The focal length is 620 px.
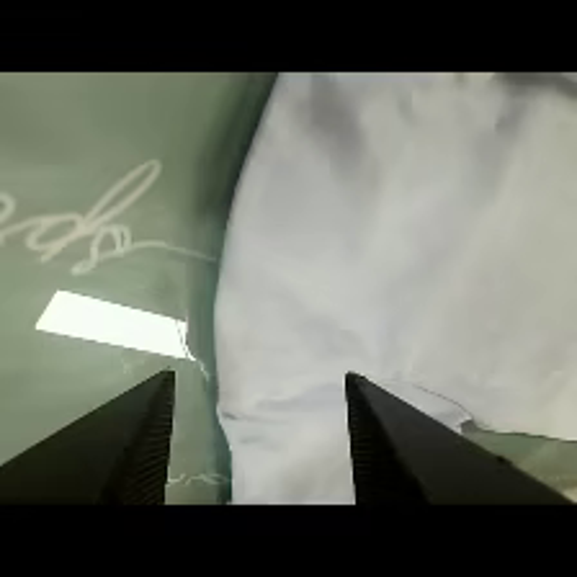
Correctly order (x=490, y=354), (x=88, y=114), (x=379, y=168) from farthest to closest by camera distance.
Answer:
(x=490, y=354)
(x=379, y=168)
(x=88, y=114)

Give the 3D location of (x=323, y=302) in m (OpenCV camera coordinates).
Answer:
(0.023, 0.002, 0.264)

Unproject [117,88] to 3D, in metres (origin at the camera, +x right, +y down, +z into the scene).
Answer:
(-0.041, -0.056, 0.165)

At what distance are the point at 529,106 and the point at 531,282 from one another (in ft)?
0.390

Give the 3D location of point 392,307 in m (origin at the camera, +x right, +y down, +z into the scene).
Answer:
(0.058, 0.004, 0.292)

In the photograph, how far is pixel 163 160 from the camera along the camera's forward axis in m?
0.187

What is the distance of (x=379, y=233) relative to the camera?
25.6cm

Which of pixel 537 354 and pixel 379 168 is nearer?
pixel 379 168

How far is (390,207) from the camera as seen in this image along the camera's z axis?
249 mm

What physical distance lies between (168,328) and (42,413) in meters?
0.055

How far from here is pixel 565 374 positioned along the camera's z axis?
0.451 metres

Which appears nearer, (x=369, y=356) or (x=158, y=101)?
(x=158, y=101)

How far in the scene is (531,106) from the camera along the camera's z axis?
257 mm

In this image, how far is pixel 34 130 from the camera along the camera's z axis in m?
0.161

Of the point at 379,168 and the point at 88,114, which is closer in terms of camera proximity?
the point at 88,114

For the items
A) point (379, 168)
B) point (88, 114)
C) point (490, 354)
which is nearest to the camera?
point (88, 114)

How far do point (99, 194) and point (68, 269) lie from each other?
2.7 centimetres

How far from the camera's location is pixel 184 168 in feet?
0.628

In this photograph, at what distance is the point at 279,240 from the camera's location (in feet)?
0.753

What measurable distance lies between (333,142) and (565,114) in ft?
0.404

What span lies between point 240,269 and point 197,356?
42 millimetres

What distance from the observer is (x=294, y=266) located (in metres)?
0.242

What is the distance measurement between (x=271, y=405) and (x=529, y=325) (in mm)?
180
